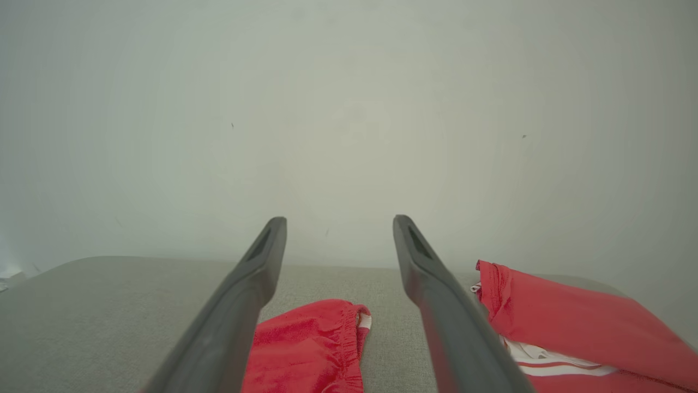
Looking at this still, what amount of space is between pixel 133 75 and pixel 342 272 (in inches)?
25.18

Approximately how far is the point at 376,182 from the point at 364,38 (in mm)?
266

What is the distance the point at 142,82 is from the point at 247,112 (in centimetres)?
26.1

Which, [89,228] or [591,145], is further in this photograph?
[89,228]

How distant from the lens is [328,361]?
0.760 feet

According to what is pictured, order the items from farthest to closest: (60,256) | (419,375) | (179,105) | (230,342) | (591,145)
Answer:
(60,256)
(179,105)
(591,145)
(419,375)
(230,342)

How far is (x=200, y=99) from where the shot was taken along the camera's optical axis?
0.572m

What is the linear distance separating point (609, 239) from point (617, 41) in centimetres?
36.2

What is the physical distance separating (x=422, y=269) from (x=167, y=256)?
828 mm

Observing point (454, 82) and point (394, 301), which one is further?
point (454, 82)

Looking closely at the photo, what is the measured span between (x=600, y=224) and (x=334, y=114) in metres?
0.571

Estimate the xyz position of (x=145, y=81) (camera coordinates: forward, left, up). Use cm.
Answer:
(58.1, 45.5, 30.6)

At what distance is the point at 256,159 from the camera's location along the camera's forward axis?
0.592 metres

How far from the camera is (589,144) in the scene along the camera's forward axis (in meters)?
0.471

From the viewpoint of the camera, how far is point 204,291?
0.409m

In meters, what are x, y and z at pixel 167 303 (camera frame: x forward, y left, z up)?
(0.383, 0.263, -0.124)

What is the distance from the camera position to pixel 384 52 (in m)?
0.485

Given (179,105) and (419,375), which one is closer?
(419,375)

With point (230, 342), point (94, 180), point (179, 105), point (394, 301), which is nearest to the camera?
point (230, 342)

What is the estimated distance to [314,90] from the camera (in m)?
0.526

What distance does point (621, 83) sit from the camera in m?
0.433

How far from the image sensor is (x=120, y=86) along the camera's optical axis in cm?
59.5

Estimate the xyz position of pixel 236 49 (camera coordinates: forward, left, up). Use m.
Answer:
(0.527, 0.224, 0.338)
